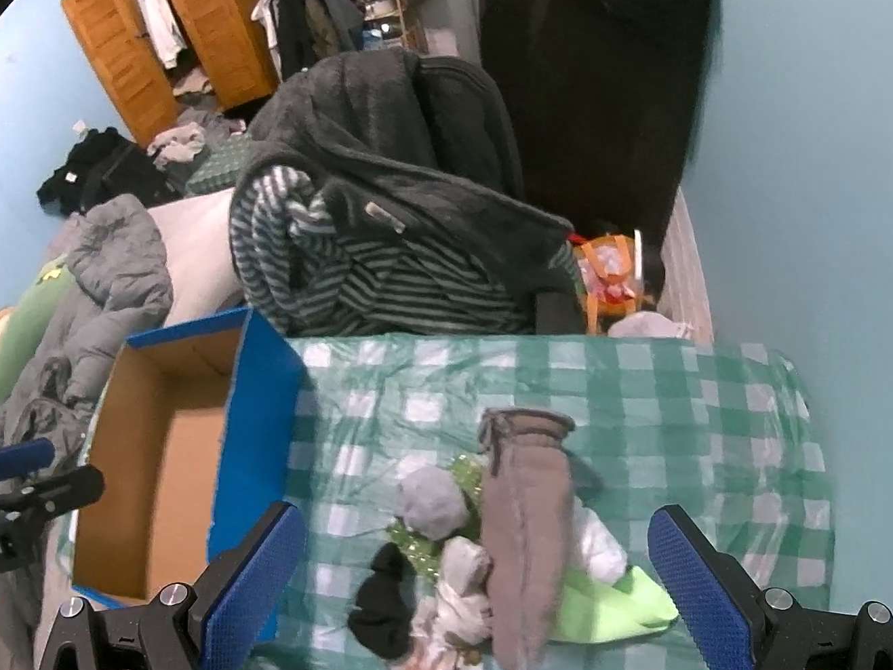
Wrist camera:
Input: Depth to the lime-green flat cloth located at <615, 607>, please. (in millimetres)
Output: Around 287 millimetres.
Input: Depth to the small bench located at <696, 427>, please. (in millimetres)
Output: Around 361 millimetres.
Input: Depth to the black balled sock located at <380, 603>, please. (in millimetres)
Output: Around 302 millimetres.
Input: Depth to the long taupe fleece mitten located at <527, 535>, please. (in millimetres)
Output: Around 263 millimetres.
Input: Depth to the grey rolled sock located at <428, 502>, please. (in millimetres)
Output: Around 314 millimetres.
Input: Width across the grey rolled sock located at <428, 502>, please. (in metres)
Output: Close to 0.052 metres.
